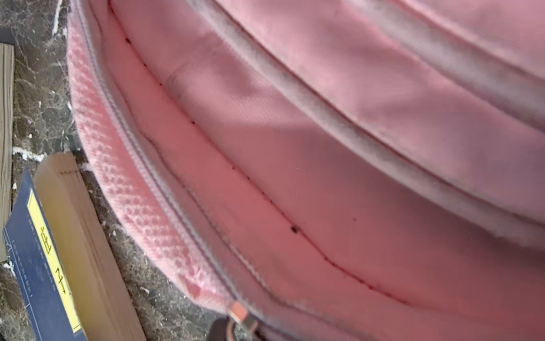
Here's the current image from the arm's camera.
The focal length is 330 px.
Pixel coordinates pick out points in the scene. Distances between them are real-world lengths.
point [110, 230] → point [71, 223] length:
2.5 cm
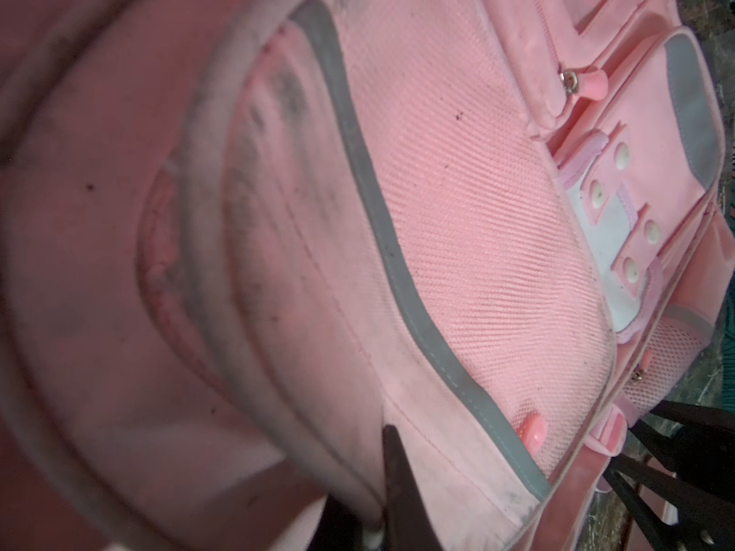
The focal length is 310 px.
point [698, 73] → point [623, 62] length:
7.2 cm
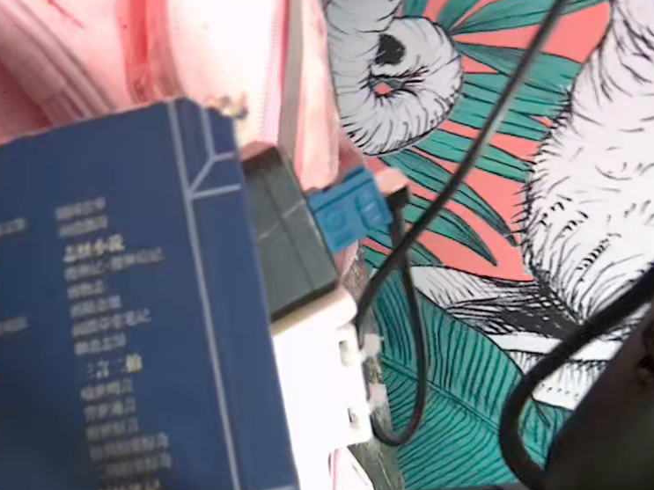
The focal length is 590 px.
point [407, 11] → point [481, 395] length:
45.2 cm
